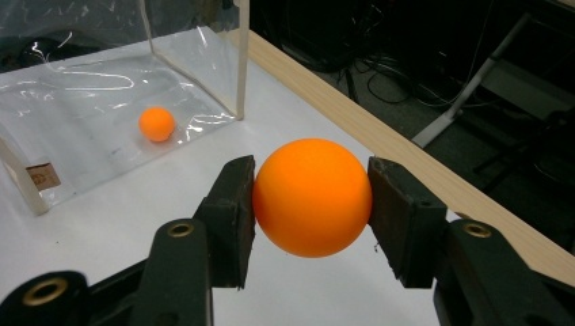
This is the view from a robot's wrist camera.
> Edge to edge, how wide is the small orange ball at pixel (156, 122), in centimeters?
about 3.7 centimeters
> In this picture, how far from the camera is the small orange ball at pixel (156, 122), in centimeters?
about 33.7 centimeters
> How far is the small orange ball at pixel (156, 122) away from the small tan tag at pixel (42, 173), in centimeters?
about 11.7 centimeters
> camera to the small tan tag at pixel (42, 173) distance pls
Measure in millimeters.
about 257 millimeters
